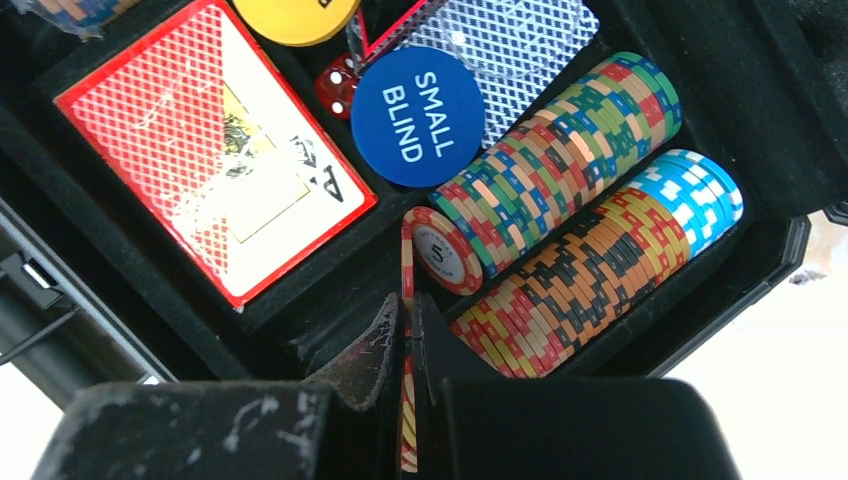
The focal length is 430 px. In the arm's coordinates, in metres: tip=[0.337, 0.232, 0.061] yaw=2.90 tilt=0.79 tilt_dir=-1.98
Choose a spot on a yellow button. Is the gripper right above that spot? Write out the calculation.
Yellow button: at (295, 22)
Going straight down, the gripper lands at: (401, 285)
Error right in the picture ≈ -0.037 m
Error up in the picture ≈ 0.093 m
Picture right, in the arm's axes = (cos(yaw), sin(yaw)) = (cos(2.90), sin(2.90)) = (-0.971, 0.239)
Picture up, in the arm's axes = (-sin(yaw), cos(yaw)) = (-0.239, -0.971)
Move = error right × picture right + error up × picture up = -0.037 × (-0.971, 0.239) + 0.093 × (-0.239, -0.971) = (0.014, -0.099) m
New position = tip + move = (0.337, 0.232) + (0.014, -0.099) = (0.351, 0.133) m
Length of the move = √(0.014² + (-0.099)²) = 0.100 m
Lined up (within 0.02 m)? 0.100 ≥ 0.02, so no
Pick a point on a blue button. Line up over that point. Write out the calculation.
Blue button: at (416, 112)
Going straight down, the gripper lands at: (401, 285)
Error right in the picture ≈ 0.003 m
Error up in the picture ≈ 0.066 m
Picture right, in the arm's axes = (cos(yaw), sin(yaw)) = (cos(2.90), sin(2.90)) = (-0.971, 0.239)
Picture up, in the arm's axes = (-sin(yaw), cos(yaw)) = (-0.239, -0.971)
Move = error right × picture right + error up × picture up = 0.003 × (-0.971, 0.239) + 0.066 × (-0.239, -0.971) = (-0.019, -0.063) m
New position = tip + move = (0.337, 0.232) + (-0.019, -0.063) = (0.318, 0.169) m
Length of the move = √((-0.019)² + (-0.063)²) = 0.066 m
Lined up before the move (within 0.02 m)? 0.066 ≥ 0.02, so no
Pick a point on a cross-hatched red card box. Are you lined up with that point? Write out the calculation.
Cross-hatched red card box: at (189, 114)
Going straight down, the gripper lands at: (401, 285)
Error right in the picture ≈ -0.074 m
Error up in the picture ≈ 0.063 m
Picture right, in the arm's axes = (cos(yaw), sin(yaw)) = (cos(2.90), sin(2.90)) = (-0.971, 0.239)
Picture up, in the arm's axes = (-sin(yaw), cos(yaw)) = (-0.239, -0.971)
Move = error right × picture right + error up × picture up = -0.074 × (-0.971, 0.239) + 0.063 × (-0.239, -0.971) = (0.057, -0.079) m
New position = tip + move = (0.337, 0.232) + (0.057, -0.079) = (0.394, 0.153) m
Length of the move = √(0.057² + (-0.079)²) = 0.097 m
Lined up (within 0.02 m)? 0.097 ≥ 0.02, so no
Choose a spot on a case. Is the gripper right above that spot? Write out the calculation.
Case: at (740, 59)
Going straight down, the gripper lands at: (401, 285)
Error right in the picture ≈ 0.107 m
Error up in the picture ≈ 0.082 m
Picture right, in the arm's axes = (cos(yaw), sin(yaw)) = (cos(2.90), sin(2.90)) = (-0.971, 0.239)
Picture up, in the arm's axes = (-sin(yaw), cos(yaw)) = (-0.239, -0.971)
Move = error right × picture right + error up × picture up = 0.107 × (-0.971, 0.239) + 0.082 × (-0.239, -0.971) = (-0.123, -0.054) m
New position = tip + move = (0.337, 0.232) + (-0.123, -0.054) = (0.214, 0.178) m
Length of the move = √((-0.123)² + (-0.054)²) = 0.134 m
Lined up (within 0.02 m)? 0.134 ≥ 0.02, so no
